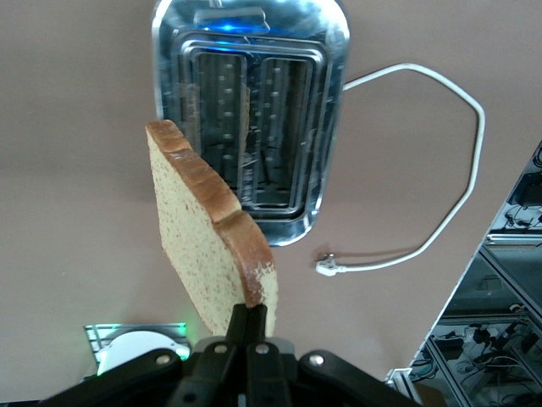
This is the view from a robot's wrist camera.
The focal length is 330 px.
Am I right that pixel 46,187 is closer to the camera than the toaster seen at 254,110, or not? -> no
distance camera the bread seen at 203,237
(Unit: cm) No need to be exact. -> It's 18 centimeters away.
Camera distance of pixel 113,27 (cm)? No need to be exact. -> 38 centimeters, roughly.
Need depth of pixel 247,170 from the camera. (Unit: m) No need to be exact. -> The depth is 0.31 meters.
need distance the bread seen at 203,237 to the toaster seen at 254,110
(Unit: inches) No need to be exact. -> About 5 inches, straight-line.
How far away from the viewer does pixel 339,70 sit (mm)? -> I'd say 262 millimeters.
